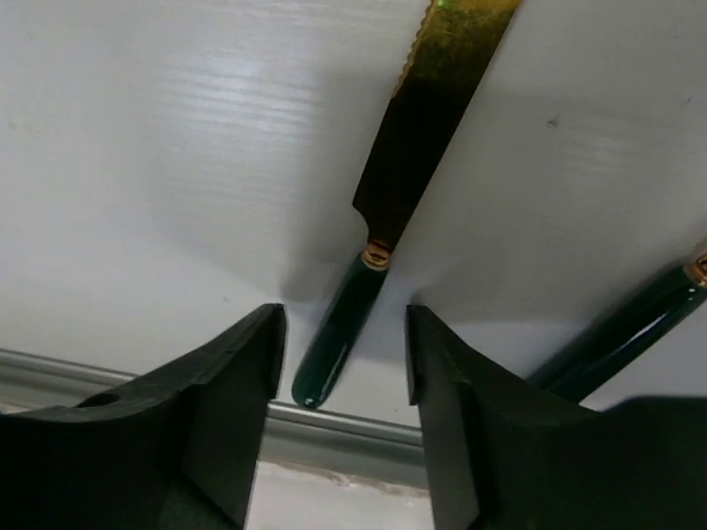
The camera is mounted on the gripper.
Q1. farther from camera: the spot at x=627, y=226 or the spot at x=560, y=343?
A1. the spot at x=560, y=343

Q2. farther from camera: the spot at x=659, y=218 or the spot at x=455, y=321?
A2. the spot at x=455, y=321

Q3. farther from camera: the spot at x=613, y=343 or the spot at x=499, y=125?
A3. the spot at x=613, y=343

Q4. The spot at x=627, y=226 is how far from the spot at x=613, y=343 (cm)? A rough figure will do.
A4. roughly 4 centimetres

